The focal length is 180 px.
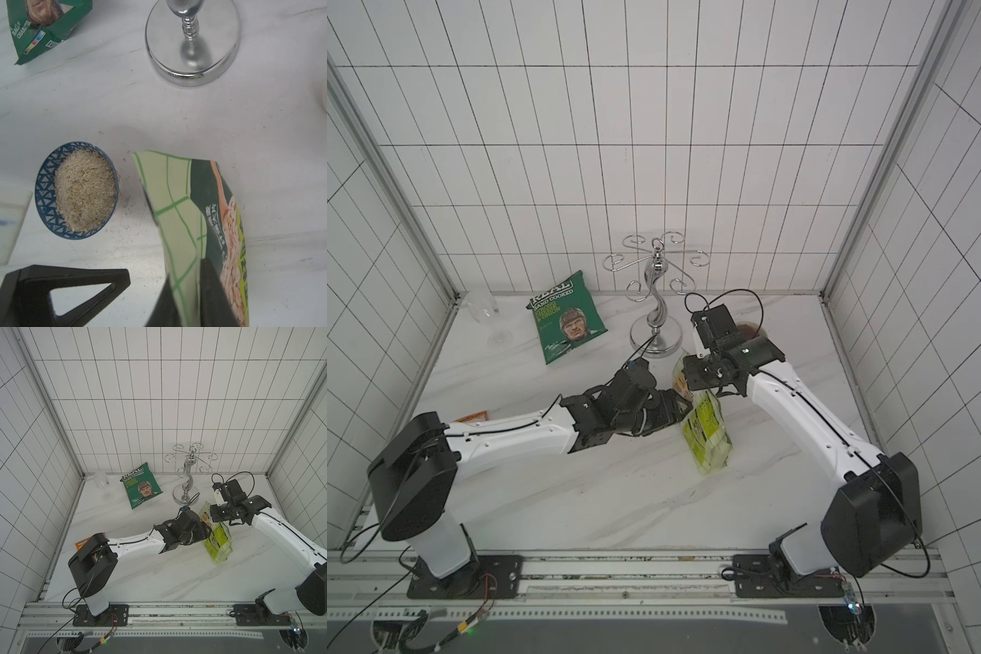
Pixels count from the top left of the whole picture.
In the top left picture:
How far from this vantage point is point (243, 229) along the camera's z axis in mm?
245

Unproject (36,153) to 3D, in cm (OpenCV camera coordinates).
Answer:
(-20.9, -1.6, 34.9)

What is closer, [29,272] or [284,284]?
[29,272]

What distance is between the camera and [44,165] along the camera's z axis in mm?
265

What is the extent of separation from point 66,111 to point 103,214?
0.19 meters

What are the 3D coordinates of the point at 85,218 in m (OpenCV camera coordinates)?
(-0.095, 0.064, 0.250)

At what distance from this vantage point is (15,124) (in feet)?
1.20

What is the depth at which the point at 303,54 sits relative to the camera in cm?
24.3

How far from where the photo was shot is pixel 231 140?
0.26 metres

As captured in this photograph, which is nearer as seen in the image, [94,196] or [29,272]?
[29,272]

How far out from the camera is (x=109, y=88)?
12.85 inches

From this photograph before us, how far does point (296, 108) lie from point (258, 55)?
0.317ft

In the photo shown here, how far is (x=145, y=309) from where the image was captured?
0.27m

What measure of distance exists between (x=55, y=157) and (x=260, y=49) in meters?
0.33

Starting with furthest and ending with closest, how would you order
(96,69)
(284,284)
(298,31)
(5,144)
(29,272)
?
(5,144) → (96,69) → (298,31) → (284,284) → (29,272)

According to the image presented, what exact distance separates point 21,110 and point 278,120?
432 mm

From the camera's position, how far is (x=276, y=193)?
0.24m

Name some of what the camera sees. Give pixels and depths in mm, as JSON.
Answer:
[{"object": "bowl", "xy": [77, 189], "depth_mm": 253}]
